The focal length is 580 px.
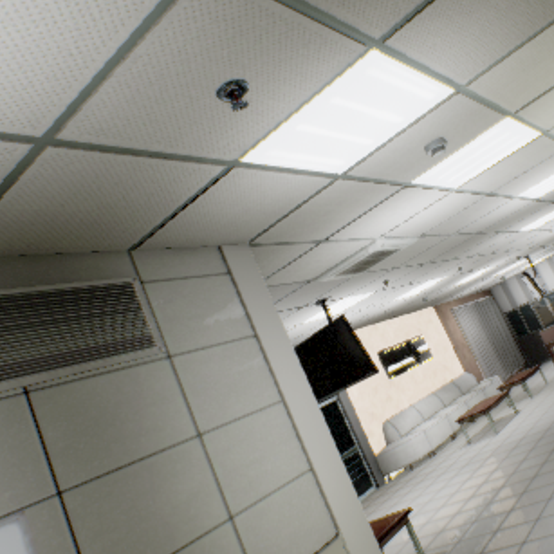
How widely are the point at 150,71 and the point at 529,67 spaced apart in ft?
7.88

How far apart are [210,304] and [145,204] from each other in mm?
1000

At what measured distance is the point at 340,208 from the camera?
4.55 m

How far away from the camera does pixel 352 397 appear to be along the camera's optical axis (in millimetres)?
12682

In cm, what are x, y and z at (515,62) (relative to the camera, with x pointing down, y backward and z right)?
(-129, -321, 142)

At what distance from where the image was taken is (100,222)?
323cm

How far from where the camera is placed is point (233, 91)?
8.07 ft

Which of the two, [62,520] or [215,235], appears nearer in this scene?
[62,520]

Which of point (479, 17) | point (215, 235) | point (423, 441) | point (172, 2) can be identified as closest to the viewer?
point (172, 2)

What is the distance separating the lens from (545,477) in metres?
6.81

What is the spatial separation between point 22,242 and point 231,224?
4.22 feet

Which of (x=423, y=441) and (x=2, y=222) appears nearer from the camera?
(x=2, y=222)

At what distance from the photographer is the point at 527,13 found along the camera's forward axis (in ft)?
8.93

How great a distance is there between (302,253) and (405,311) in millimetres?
10066

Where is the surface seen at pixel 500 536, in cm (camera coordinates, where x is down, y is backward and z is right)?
(267, -571, 231)

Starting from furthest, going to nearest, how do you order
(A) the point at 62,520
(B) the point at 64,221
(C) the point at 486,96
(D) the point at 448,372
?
1. (D) the point at 448,372
2. (C) the point at 486,96
3. (B) the point at 64,221
4. (A) the point at 62,520

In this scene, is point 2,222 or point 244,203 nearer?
point 2,222

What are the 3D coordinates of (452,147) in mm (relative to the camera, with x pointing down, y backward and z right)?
(-994, -4196, 1340)

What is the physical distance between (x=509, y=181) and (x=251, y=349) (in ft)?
12.1

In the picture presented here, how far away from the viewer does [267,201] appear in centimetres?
383

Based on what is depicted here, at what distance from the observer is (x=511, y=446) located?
939 cm

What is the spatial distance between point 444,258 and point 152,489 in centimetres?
716

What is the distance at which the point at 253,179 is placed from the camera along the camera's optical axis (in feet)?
11.2
